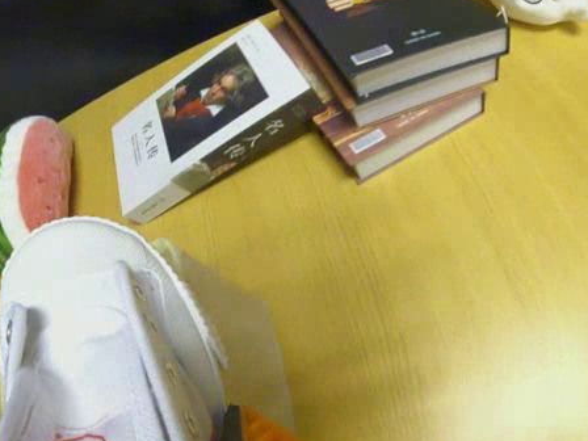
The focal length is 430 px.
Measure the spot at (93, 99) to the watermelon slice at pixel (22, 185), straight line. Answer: 329 mm
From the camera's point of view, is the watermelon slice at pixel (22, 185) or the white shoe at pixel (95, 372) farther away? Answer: The watermelon slice
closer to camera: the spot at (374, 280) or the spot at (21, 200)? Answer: The spot at (374, 280)
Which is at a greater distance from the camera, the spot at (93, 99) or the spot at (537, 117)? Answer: The spot at (93, 99)
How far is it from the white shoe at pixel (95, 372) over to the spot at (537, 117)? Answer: 472 mm
